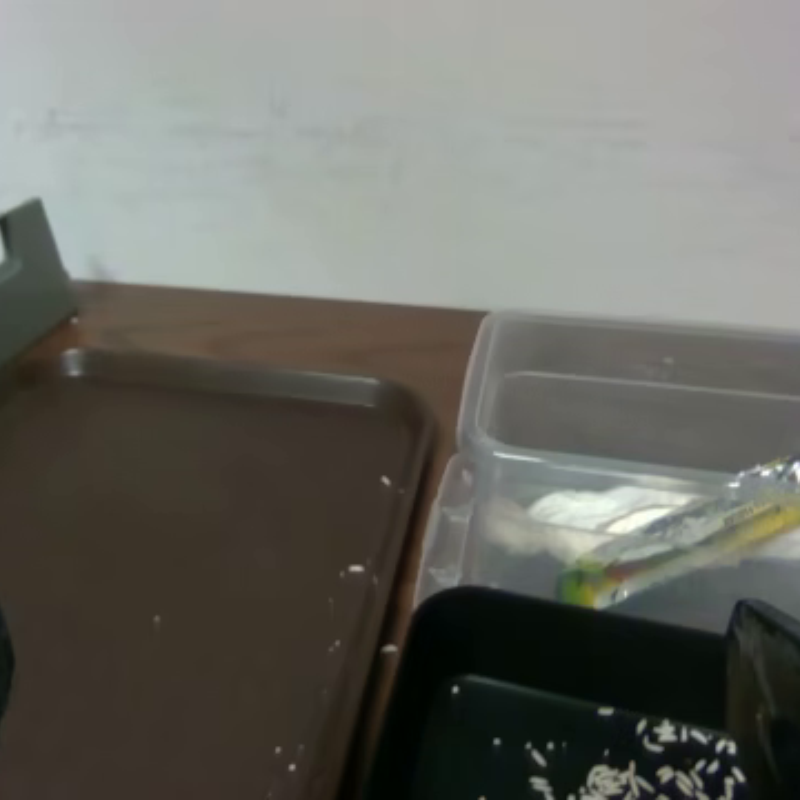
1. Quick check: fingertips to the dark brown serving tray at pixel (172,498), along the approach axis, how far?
26.1 cm
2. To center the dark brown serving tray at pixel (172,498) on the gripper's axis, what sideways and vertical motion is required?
left 10.1 cm and down 14.2 cm
